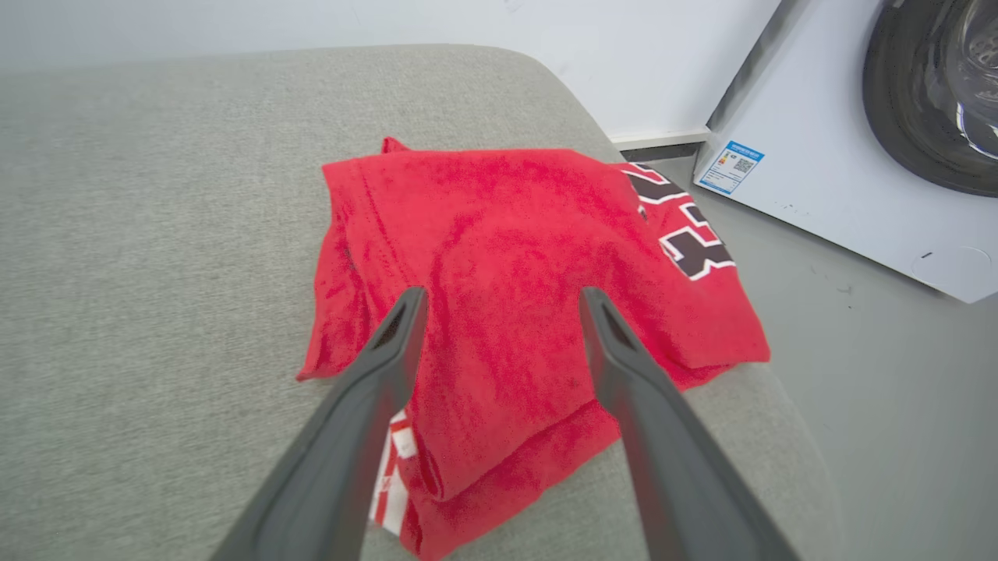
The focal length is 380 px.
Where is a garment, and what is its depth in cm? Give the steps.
Position in the image: (507, 258)
Edges: (408, 148), (593, 456)
Size in the image = √((593 - 408)² + (456 - 148)²) = 359 px
Real size ≈ 15.7 cm
Depth = focal length · real size / size in the image = 380 · 15.7 / 359 = 16.6 cm
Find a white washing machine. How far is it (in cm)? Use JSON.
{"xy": [857, 140], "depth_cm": 72.5}
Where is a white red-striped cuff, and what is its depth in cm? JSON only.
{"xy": [393, 476], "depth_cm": 14.3}
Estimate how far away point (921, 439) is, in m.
0.632
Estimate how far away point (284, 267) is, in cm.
19.2
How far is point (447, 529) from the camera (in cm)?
13.7
